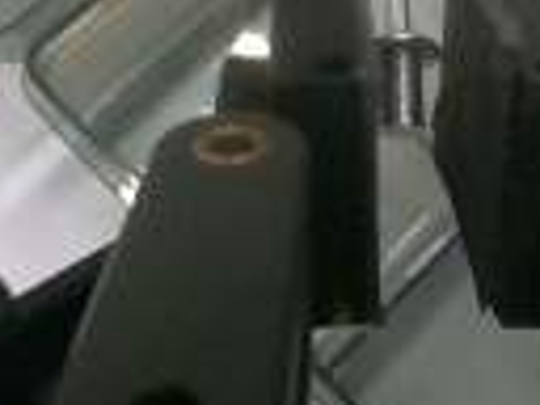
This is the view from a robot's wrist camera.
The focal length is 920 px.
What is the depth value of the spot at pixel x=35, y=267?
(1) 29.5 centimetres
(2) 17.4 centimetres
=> (2)
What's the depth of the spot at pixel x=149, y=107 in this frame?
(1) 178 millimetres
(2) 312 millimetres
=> (1)
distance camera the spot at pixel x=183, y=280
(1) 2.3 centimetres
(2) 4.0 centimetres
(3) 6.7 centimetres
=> (3)
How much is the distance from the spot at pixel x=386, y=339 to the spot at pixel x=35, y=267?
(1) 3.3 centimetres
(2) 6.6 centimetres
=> (2)
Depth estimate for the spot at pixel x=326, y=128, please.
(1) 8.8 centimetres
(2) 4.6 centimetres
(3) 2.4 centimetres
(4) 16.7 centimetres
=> (1)
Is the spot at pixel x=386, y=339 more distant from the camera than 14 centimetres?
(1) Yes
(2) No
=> (1)
